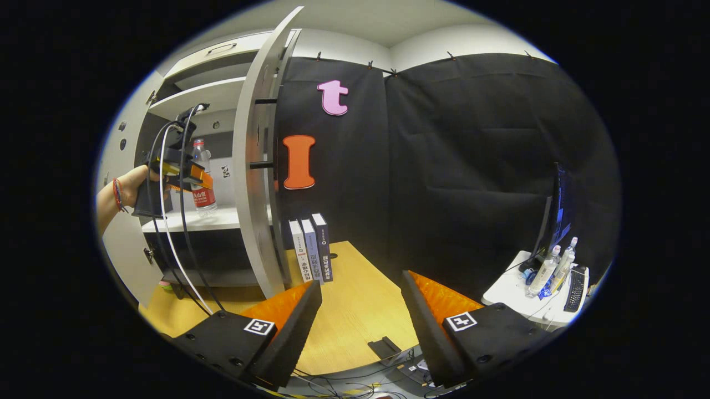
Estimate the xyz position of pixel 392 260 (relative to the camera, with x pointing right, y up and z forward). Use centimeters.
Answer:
(25.8, -45.3, 116.3)

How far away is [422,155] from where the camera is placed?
898 millimetres

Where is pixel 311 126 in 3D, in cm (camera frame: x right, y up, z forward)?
(-22.9, 45.8, 80.9)

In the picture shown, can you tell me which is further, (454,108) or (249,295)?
(454,108)

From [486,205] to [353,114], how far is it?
0.89 metres

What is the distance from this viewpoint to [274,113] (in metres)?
0.33

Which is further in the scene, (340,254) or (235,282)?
(340,254)

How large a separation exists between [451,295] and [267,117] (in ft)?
1.56

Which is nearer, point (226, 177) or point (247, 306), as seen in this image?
point (247, 306)

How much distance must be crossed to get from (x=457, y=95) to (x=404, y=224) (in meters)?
0.92

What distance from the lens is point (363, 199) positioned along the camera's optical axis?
103.0 cm

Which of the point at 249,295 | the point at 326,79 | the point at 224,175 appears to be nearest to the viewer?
the point at 249,295

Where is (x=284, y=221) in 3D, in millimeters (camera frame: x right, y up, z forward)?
(-364, -104, 848)

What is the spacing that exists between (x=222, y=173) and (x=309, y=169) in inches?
17.21

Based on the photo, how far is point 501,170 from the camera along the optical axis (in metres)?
0.57

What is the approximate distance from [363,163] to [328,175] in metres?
0.22

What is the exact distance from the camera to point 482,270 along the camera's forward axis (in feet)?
2.21

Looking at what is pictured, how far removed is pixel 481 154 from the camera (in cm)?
63.6

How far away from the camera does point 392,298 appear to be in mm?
555

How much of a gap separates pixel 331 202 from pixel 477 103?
0.98m

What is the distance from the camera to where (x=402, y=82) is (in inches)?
34.17

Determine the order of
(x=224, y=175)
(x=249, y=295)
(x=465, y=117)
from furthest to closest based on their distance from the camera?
1. (x=465, y=117)
2. (x=224, y=175)
3. (x=249, y=295)

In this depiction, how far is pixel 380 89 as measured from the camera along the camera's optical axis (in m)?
0.92
